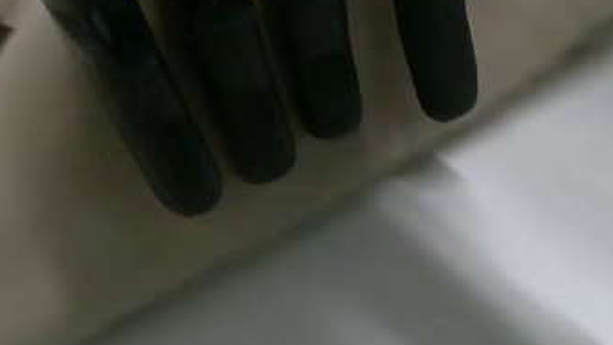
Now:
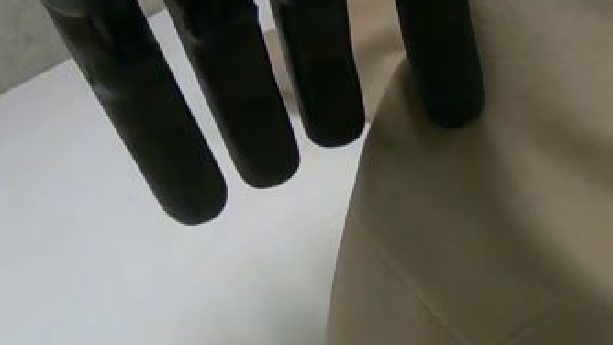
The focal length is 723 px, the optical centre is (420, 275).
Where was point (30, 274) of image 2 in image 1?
out of view
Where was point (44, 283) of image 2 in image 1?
out of view
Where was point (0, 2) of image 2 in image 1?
out of view
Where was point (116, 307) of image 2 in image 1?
out of view
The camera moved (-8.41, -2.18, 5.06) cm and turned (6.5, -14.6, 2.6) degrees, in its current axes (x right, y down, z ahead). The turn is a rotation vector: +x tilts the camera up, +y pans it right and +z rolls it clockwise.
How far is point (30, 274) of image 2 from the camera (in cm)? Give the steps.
In image 1: out of view, so can't triangulate
Depth by eye ~ 32.8 cm
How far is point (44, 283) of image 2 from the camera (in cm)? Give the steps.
In image 1: out of view, so can't triangulate
Depth by eye ~ 31.6 cm
